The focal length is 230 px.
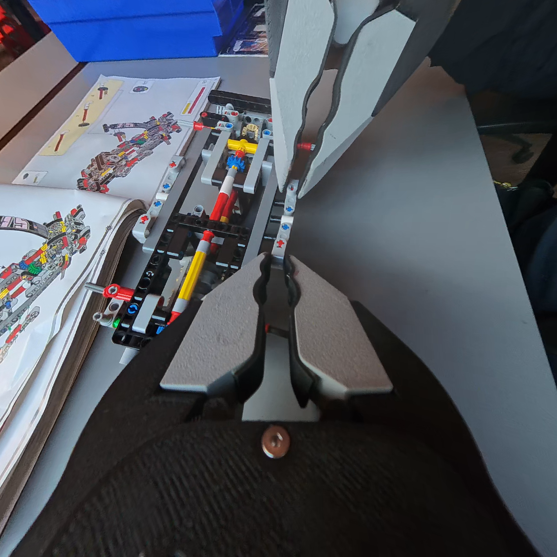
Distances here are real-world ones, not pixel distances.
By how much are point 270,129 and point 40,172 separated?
11.10 inches

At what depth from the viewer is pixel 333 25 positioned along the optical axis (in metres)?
0.118

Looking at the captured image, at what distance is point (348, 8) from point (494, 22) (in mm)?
175

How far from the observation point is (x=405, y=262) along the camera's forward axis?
0.186m

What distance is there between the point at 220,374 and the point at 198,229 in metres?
0.114

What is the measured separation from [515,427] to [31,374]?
1.001ft

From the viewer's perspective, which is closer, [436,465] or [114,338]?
[436,465]

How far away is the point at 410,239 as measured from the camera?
19.4 cm

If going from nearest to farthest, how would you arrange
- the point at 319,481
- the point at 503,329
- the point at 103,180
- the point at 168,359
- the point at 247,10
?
the point at 319,481 → the point at 168,359 → the point at 503,329 → the point at 103,180 → the point at 247,10

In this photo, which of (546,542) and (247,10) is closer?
(546,542)

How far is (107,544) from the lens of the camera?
3.8 centimetres

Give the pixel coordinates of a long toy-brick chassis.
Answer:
(211, 226)

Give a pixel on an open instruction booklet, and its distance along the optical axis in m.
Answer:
(60, 271), 0.189 m

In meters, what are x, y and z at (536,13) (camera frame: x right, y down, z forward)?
(0.212, -0.217, 0.192)

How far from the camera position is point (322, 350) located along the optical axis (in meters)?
0.075

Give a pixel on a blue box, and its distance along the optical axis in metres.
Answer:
[135, 27], 0.351 metres

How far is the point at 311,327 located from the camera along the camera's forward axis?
0.083 meters

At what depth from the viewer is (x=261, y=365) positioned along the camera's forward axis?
0.252 ft

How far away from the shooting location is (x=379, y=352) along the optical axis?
0.242 ft

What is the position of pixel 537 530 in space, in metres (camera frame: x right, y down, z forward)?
(0.128, 0.124, 0.116)

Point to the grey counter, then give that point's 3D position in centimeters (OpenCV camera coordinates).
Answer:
(407,271), at (10.0, -0.6, 18.3)
